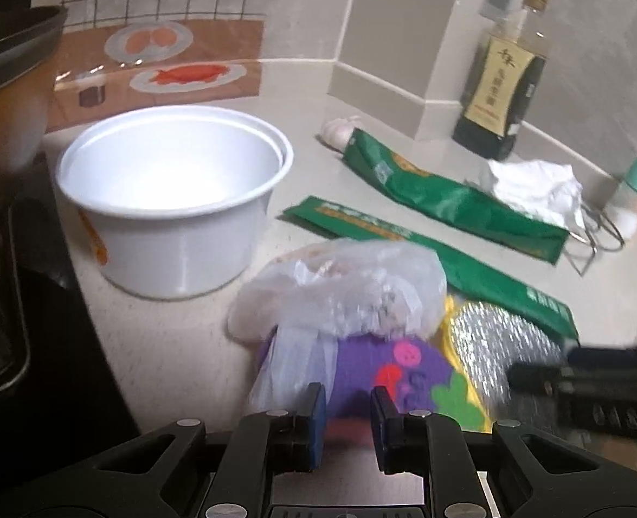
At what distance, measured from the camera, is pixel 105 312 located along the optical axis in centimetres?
22.2

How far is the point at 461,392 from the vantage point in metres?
0.183

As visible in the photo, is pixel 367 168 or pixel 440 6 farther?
pixel 440 6

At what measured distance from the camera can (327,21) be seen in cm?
56.9

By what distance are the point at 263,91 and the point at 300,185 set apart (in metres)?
0.274

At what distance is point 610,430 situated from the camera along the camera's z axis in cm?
12.7

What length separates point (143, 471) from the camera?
74mm

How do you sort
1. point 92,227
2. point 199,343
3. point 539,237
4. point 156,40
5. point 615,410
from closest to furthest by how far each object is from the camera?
point 615,410 → point 92,227 → point 199,343 → point 539,237 → point 156,40

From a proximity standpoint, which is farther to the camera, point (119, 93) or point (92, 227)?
point (119, 93)

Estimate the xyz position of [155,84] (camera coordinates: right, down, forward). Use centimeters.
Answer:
(-21.1, -22.8, 46.1)

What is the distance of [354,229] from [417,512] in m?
0.266

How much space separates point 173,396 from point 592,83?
670 millimetres

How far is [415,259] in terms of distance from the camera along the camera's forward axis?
0.719 feet

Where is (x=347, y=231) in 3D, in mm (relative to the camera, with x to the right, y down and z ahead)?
(22, -21, 313)

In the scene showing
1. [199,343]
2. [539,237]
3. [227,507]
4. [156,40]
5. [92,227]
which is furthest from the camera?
[156,40]

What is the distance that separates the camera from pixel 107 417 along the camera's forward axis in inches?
6.53

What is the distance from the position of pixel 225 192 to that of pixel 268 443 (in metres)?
0.246

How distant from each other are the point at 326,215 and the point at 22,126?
0.237m

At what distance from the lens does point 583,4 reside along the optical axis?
17.25 inches

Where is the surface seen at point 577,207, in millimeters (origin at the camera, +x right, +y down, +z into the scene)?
(256, -58, 346)

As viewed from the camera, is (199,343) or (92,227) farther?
(199,343)

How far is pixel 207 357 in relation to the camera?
0.213 meters

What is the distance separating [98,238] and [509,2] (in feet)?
2.052
